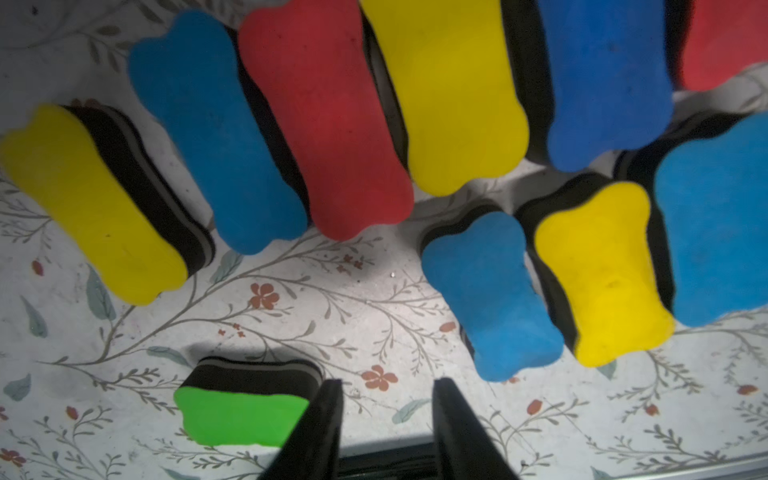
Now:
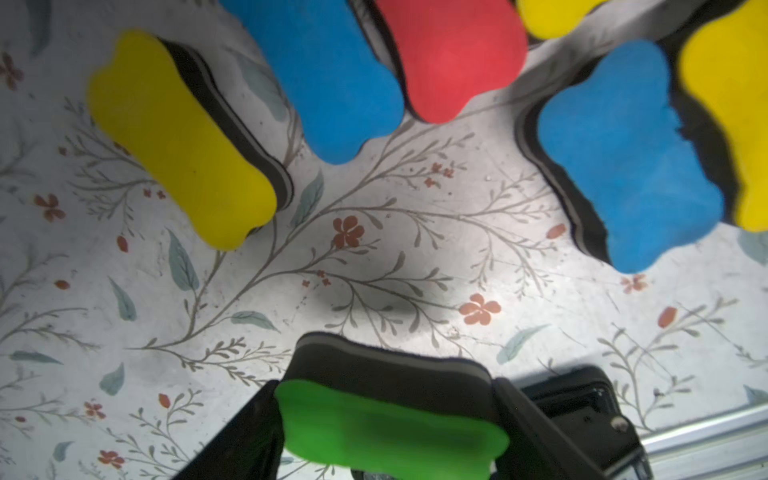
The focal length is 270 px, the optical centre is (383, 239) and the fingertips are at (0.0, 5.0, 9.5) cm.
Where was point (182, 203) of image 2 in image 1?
[93, 260]
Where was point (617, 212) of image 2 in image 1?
[482, 335]
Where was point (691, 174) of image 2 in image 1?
[540, 318]
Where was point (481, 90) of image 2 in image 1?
[375, 223]
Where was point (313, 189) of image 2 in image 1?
[233, 256]
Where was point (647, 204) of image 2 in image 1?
[507, 332]
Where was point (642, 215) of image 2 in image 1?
[502, 341]
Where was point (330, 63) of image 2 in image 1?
[242, 176]
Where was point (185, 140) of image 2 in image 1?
[99, 209]
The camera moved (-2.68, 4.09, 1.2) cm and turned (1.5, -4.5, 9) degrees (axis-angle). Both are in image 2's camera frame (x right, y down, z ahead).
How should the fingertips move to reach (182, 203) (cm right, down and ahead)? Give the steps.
Same point in image 1: (93, 260)
Lens distortion: small
Corrected for the turn = (93, 260) rotated by (-1.5, 4.5, -9) degrees = (141, 306)
Parallax in y = 306 - 203 = 103 px
Pixels from centre = 306 - 239 = 67 px
Depth = (focal length * move down - pixels from centre * move ahead) / parallax = (270 * 4.09 - 67 * 1.2) / 103 = (1104.3 - 80.4) / 103 = 1023.9 / 103 = 9.9 cm
Right of the camera = (x - centre x) * depth / focal length = (182 - 383) * 9.9 / 270 = -7.4 cm
Down from the camera = (y - centre y) * depth / focal length = (203 - 239) * 9.9 / 270 = -1.3 cm
From the fingertips = (right, down, depth) - fingertips = (-7.4, -1.3, 9.9) - (0.0, 5.0, 9.5) = (-7.4, -6.3, 0.4) cm
Between the fingers? no
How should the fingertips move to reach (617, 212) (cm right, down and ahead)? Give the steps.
Same point in image 1: (482, 335)
Lens distortion: small
Corrected for the turn = (482, 335) rotated by (-1.5, 4.5, -9) degrees = (523, 327)
Parallax in y = 327 - 212 = 115 px
Pixels from centre = 327 - 239 = 88 px
Depth = (focal length * move down - pixels from centre * move ahead) / parallax = (270 * 4.09 - 88 * 1.2) / 115 = (1104.3 - 105.6) / 115 = 998.7 / 115 = 8.7 cm
Right of the camera = (x - centre x) * depth / focal length = (617 - 383) * 8.7 / 270 = 7.5 cm
Down from the camera = (y - centre y) * depth / focal length = (212 - 239) * 8.7 / 270 = -0.9 cm
From the fingertips = (right, down, depth) - fingertips = (7.5, -0.9, 8.7) - (0.0, 5.0, 9.5) = (7.5, -5.9, -0.8) cm
Between the fingers? no
